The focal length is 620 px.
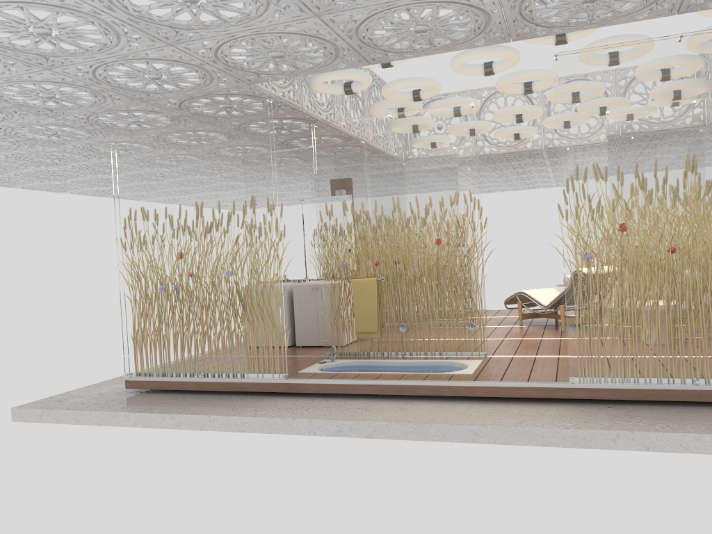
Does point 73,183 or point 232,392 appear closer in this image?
point 232,392

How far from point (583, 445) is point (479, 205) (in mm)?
2842

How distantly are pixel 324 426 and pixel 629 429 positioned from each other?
7.26 feet

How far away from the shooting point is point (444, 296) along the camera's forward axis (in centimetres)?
645

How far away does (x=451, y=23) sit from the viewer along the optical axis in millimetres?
4578

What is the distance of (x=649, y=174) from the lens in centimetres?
464

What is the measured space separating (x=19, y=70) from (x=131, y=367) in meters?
2.94

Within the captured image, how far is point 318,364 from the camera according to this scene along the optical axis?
639cm

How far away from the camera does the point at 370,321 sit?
6.64 meters

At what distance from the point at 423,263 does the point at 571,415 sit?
241 centimetres

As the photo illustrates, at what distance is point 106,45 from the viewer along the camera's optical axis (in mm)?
4645

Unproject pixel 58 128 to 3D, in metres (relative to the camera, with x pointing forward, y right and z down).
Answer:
(7.19, -3.46, -1.62)

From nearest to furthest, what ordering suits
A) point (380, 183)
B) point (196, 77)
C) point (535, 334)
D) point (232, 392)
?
point (196, 77)
point (232, 392)
point (380, 183)
point (535, 334)

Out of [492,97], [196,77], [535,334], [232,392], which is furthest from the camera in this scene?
[492,97]

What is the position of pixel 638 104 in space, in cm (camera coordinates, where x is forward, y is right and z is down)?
(465, 213, -122)

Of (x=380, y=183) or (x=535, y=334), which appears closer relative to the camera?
(x=380, y=183)

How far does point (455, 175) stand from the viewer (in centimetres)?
637

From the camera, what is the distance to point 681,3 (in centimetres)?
446

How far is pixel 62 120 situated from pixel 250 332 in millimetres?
3350

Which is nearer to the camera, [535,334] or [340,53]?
[340,53]

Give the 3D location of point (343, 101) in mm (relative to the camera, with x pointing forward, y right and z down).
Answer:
(8360, -165, -2239)

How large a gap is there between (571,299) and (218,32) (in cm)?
336

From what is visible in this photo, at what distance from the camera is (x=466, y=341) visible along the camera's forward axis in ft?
21.0
